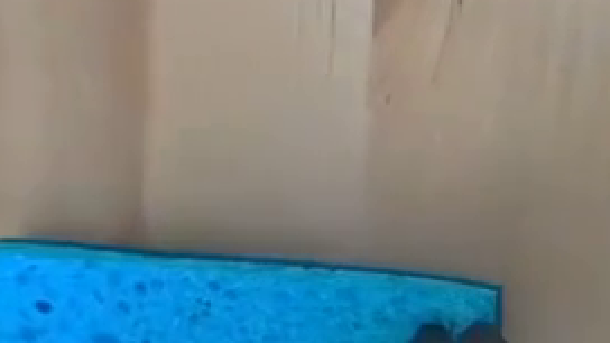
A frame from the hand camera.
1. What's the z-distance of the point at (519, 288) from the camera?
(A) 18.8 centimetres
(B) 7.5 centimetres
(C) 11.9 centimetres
C
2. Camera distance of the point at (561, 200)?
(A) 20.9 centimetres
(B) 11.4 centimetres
B
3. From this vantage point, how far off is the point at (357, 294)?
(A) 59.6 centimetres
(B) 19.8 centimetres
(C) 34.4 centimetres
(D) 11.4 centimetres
D
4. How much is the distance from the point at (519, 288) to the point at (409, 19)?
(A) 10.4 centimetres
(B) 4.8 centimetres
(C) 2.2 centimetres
B
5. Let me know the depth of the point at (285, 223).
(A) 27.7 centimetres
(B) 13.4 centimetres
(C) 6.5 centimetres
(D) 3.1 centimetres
B
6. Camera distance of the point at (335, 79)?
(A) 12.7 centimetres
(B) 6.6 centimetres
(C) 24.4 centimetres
A
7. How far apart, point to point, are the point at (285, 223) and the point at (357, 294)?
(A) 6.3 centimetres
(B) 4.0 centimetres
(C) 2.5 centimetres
C
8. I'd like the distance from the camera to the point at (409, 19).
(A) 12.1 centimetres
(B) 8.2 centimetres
A
